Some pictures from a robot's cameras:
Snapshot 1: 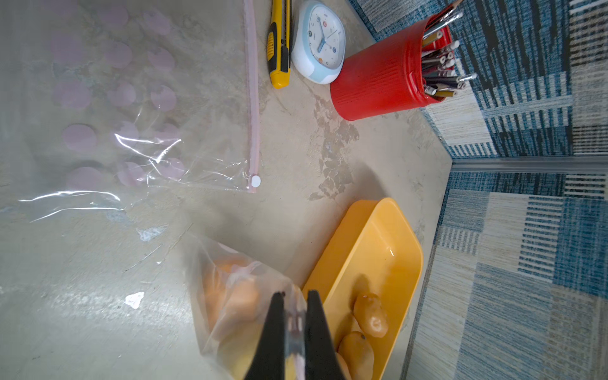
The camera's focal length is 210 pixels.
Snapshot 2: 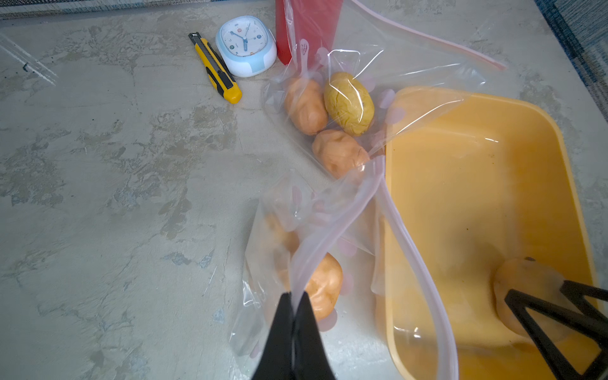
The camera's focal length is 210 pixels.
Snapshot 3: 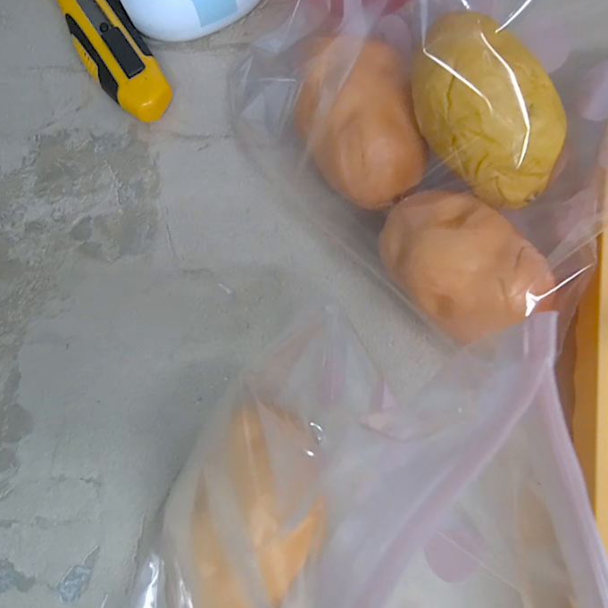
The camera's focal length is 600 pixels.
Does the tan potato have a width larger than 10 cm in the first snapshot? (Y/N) N
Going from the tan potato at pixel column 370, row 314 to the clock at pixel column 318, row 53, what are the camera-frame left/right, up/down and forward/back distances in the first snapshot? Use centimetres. left: 10.9, up: 42.4 and back: 7.3
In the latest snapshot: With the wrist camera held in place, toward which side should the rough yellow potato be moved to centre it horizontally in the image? left
